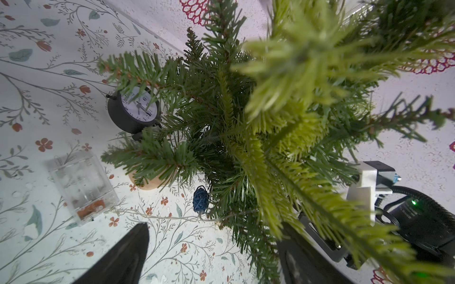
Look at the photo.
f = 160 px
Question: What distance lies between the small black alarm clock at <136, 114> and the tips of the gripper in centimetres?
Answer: The fingertips are 25.3 centimeters from the small black alarm clock at <136, 114>.

